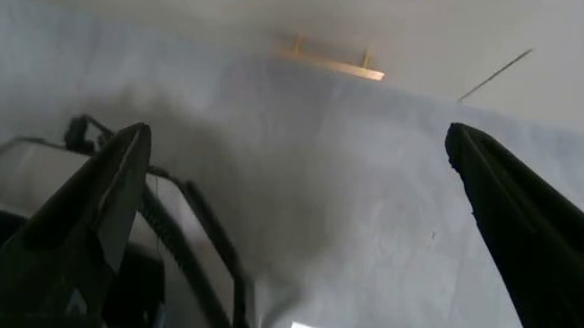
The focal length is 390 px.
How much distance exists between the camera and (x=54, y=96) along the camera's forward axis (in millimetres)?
737

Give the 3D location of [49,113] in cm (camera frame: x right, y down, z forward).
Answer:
(-47.4, -9.9, 73.7)

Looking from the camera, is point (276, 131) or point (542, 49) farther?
point (276, 131)

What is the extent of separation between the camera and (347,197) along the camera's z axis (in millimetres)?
685

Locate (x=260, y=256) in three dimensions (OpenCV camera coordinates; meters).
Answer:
(-0.059, 0.167, 0.722)

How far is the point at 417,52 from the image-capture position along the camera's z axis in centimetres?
47.2

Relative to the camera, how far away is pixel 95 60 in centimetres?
72.8

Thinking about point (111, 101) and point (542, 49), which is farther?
point (111, 101)

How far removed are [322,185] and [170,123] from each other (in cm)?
30.3

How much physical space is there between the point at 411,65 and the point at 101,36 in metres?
0.58

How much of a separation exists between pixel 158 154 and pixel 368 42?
445 mm

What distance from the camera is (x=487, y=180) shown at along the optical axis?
0.357ft

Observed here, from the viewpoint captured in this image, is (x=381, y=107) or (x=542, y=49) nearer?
(x=542, y=49)

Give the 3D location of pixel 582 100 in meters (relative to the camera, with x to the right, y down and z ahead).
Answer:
(0.371, -0.082, 0.514)

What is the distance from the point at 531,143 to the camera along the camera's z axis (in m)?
0.67

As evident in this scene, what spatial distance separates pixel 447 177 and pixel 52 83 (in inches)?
29.87

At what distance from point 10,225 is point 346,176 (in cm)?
50.8

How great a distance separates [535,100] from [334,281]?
16.49 inches

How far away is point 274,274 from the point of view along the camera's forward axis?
72.3 centimetres

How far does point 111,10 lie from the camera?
0.56 metres

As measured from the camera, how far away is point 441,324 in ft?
2.29
